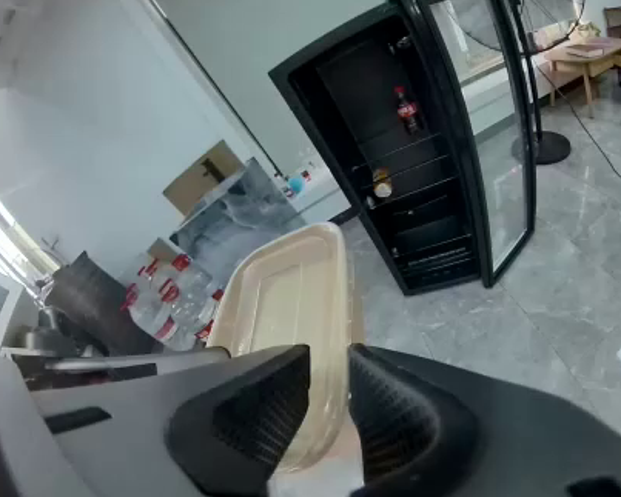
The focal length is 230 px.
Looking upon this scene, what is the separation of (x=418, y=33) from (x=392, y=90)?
404mm

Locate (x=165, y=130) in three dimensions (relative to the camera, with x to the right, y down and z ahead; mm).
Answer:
(-1023, -803, 1377)

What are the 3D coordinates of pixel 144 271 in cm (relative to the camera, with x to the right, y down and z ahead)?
(-127.9, 19.5, 161.4)

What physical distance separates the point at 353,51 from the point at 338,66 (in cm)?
8.3

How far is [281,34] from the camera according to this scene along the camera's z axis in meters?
1.250

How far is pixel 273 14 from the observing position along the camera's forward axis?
115.9 cm

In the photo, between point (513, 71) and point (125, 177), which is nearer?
point (513, 71)

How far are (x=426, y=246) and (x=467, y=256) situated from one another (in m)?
0.200

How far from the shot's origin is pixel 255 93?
4.873ft

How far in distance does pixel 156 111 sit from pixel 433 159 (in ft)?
5.654

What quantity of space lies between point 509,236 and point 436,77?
0.831 m

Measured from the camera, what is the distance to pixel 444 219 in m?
0.979

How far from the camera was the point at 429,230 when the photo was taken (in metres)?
1.025

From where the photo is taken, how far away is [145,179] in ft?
5.105

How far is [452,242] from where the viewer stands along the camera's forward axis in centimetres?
95.6

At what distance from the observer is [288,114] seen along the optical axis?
1.590m

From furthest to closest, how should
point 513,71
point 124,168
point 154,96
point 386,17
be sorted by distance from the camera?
point 124,168, point 154,96, point 513,71, point 386,17

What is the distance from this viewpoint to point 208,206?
3.780 ft

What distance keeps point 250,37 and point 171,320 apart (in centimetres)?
200.1

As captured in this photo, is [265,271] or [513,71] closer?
[265,271]

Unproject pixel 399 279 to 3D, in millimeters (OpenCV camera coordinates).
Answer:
(414, 148, 1042)

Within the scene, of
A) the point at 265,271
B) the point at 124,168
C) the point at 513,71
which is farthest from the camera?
the point at 124,168

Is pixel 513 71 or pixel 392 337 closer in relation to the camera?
pixel 513 71
